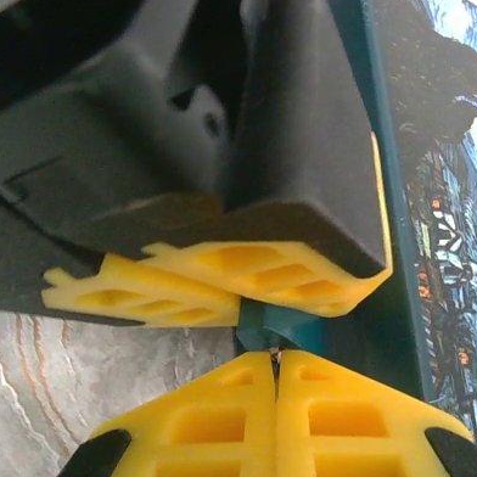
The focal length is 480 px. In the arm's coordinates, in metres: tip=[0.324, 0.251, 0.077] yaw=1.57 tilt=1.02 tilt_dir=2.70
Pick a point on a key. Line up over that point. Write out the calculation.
Key: at (278, 353)
Where the gripper would land: (157, 392)
Error right in the picture ≈ -0.003 m
Error up in the picture ≈ 0.003 m
Picture right, in the arm's axes = (cos(yaw), sin(yaw)) = (cos(1.57), sin(1.57)) = (0.001, 1.000)
Picture up, in the arm's axes = (-sin(yaw), cos(yaw)) = (-1.000, 0.001)
Move = error right × picture right + error up × picture up = -0.003 × (0.001, 1.000) + 0.003 × (-1.000, 0.001) = (-0.003, -0.003) m
Goal = tip + move = (0.324, 0.251) + (-0.003, -0.003) = (0.321, 0.248) m
Length of the move = √((-0.003)² + (-0.003)²) = 0.004 m
Lined up to begin with (within 0.02 m)? 0.004 < 0.02, so yes
